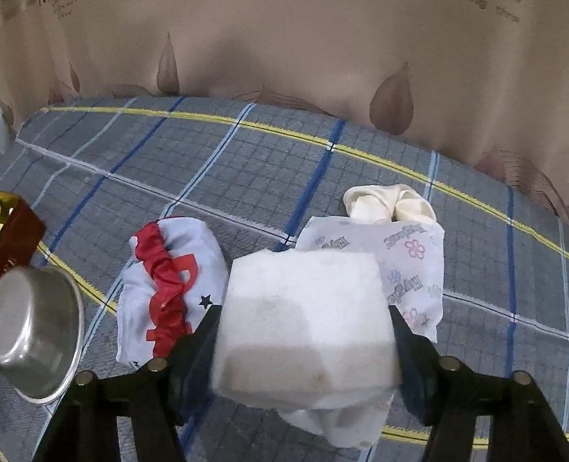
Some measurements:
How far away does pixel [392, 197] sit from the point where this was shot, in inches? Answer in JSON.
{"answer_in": 7.7}
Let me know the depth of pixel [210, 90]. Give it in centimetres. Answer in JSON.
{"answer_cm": 29.9}
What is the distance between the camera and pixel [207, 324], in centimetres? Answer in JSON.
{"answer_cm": 9.4}
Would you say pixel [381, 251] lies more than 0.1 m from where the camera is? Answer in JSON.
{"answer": true}
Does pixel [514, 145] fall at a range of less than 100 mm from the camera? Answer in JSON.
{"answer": false}
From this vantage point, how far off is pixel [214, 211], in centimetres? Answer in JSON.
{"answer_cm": 21.8}
